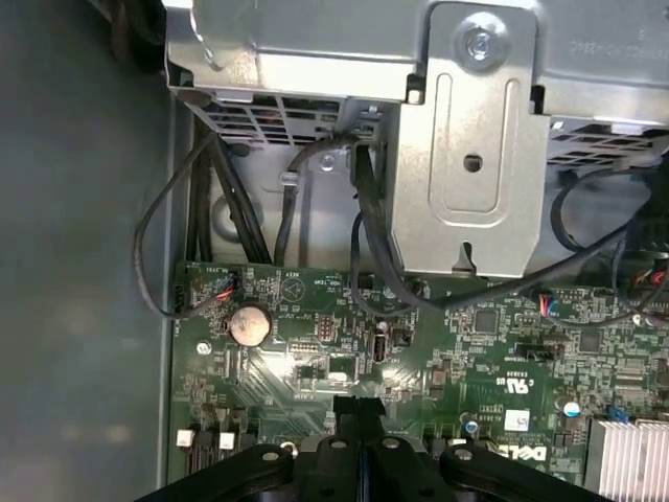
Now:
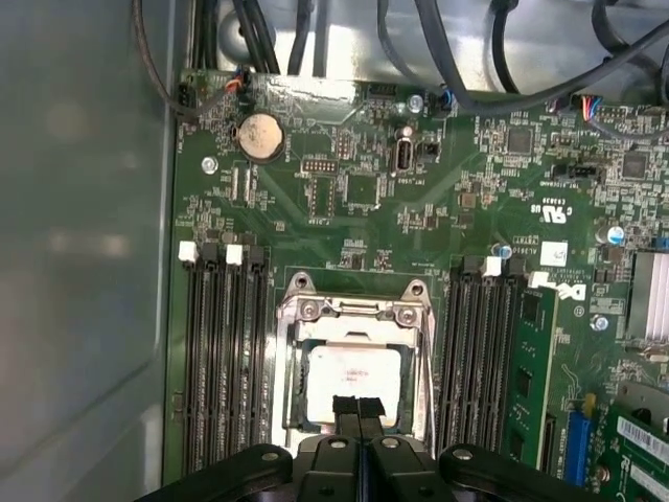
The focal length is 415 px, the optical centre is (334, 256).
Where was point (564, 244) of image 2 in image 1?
[526, 411]
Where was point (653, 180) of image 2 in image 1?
[607, 353]
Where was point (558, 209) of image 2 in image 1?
[521, 381]
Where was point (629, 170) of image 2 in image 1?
[585, 346]
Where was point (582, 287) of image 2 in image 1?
[543, 449]
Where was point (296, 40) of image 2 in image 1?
[282, 225]
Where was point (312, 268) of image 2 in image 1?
[297, 436]
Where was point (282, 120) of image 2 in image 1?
[270, 307]
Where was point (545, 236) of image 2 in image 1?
[509, 405]
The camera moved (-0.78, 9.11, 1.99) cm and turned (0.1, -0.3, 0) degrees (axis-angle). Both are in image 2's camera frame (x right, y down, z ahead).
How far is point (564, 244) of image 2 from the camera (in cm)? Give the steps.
Match in image 1: (526, 411)
Lens distortion: small
With the camera's turn undone = (526, 411) rotated by (-0.1, 0.3, 0) degrees = (529, 412)
Parallax in y = 412 - 244 = 168 px
Pixels from centre = 412 - 256 = 156 px
Depth = (focal length * move down - pixels from centre * move ahead) / parallax = (415 * 9.11 - 156 * 1.99) / 168 = (3780.65 - 310.44) / 168 = 3470.21 / 168 = 20.7 cm
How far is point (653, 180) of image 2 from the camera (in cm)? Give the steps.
Match in image 1: (607, 353)
Lens distortion: small
With the camera's turn undone = (607, 353) rotated by (-0.1, 0.3, 0) degrees = (610, 354)
Parallax in y = 354 - 180 = 174 px
Pixels from centre = 354 - 256 = 98 px
Depth = (focal length * move down - pixels from centre * move ahead) / parallax = (415 * 9.11 - 98 * 1.99) / 174 = (3780.65 - 195.02) / 174 = 3585.63 / 174 = 20.6 cm
